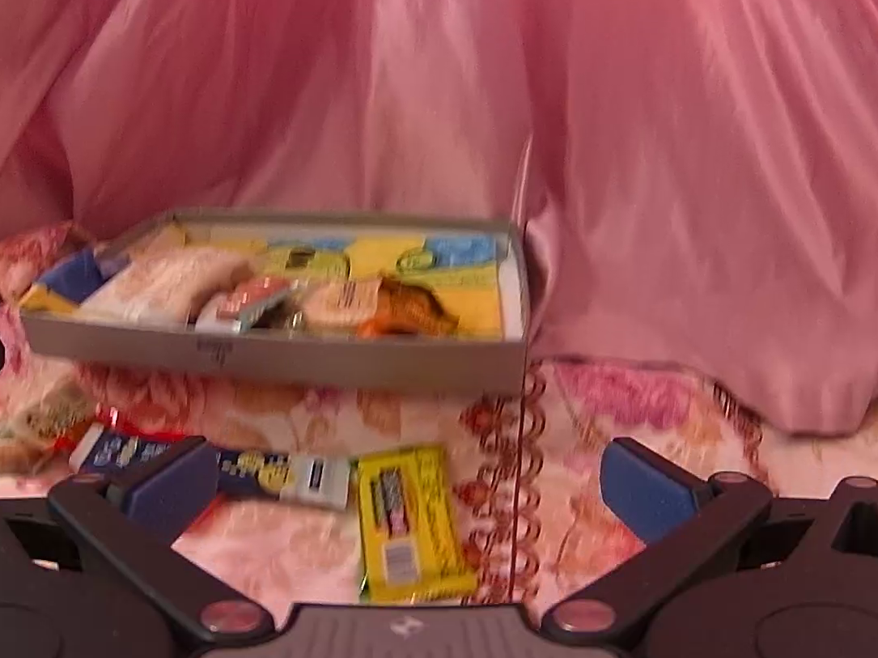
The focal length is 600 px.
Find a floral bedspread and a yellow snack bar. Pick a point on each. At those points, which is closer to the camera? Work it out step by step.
Floral bedspread: pixel (540, 533), depth ≈ 30.5 cm
Yellow snack bar: pixel (414, 562), depth ≈ 27.5 cm
Comparison: 27.5 < 30.5
Answer: yellow snack bar
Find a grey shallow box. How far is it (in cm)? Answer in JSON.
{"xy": [410, 365], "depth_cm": 32.7}
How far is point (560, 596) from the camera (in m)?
0.25
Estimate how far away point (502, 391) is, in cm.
33.1
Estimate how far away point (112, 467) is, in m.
0.31
